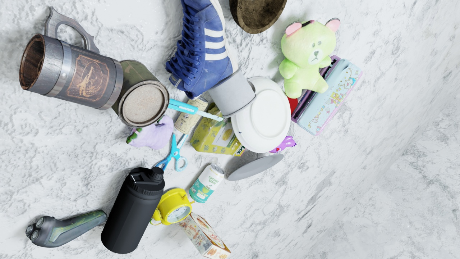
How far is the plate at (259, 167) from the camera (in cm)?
96.9
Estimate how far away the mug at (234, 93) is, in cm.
68.8
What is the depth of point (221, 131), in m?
0.779
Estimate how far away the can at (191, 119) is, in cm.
68.6
